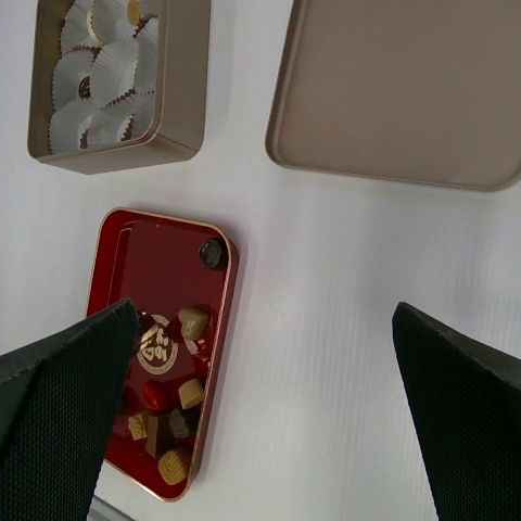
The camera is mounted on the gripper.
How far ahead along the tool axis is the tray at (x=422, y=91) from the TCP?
192 millimeters along the approach axis.

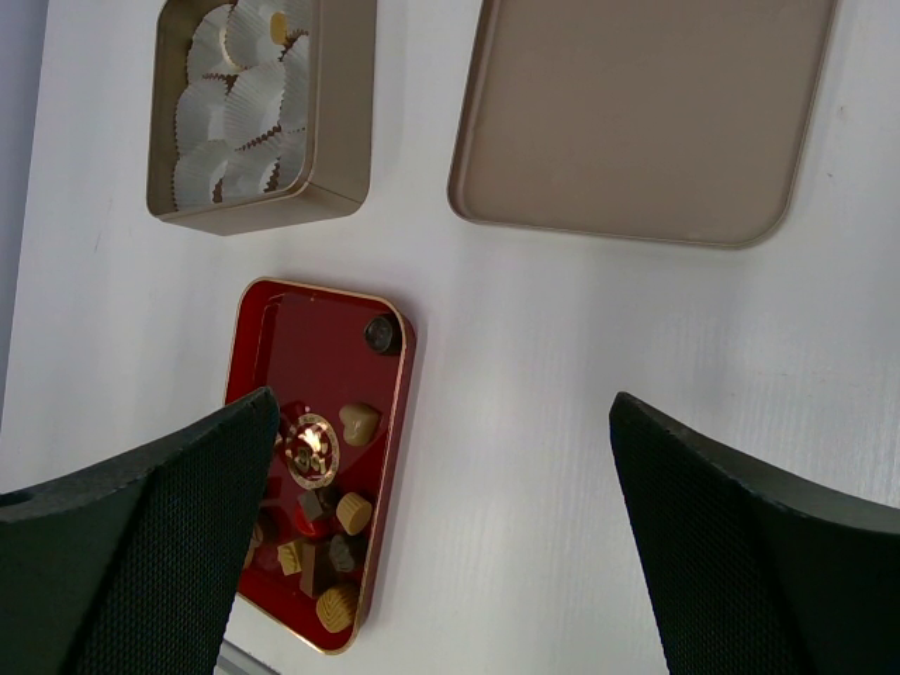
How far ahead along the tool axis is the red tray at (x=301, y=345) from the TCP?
178 millimeters along the approach axis.

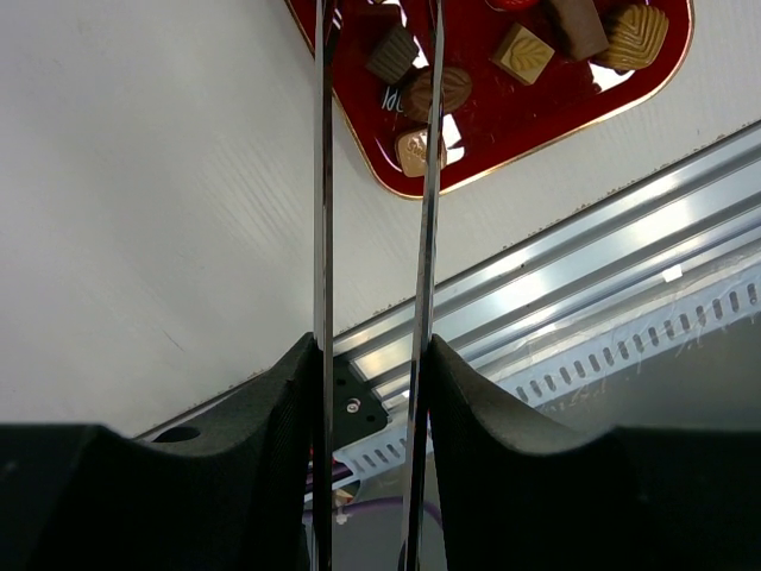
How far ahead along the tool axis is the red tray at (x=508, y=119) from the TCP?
146 millimeters along the approach axis.

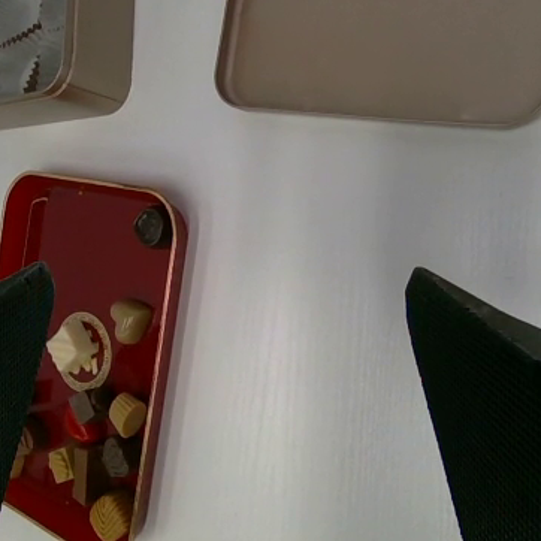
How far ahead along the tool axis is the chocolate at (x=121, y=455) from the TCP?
33 millimeters along the approach axis.

